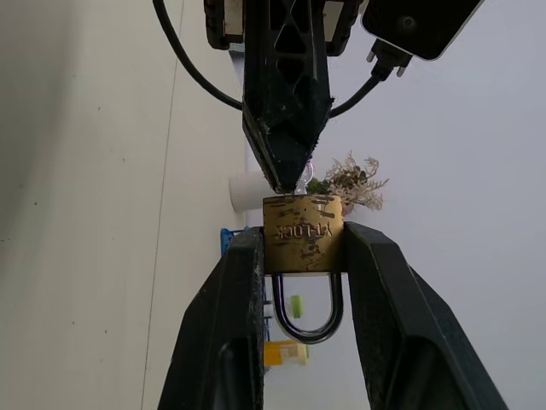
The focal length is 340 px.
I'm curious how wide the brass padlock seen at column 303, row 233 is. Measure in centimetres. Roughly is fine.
2 cm.
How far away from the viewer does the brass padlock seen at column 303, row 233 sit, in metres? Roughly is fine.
0.10 m.
